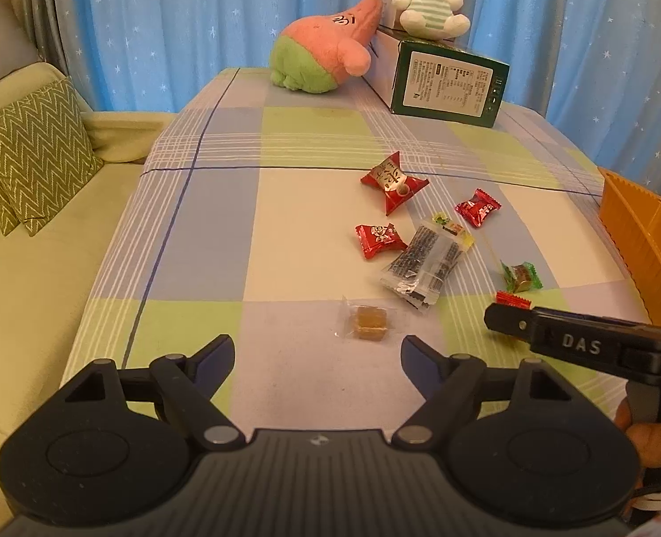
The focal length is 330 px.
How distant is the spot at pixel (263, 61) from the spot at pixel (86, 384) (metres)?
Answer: roughly 0.92 m
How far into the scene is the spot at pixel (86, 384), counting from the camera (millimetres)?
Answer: Maybe 72 mm.
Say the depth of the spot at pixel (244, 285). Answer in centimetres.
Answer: About 24 cm.
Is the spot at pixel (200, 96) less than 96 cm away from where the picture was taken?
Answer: yes
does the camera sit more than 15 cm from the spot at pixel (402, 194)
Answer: yes
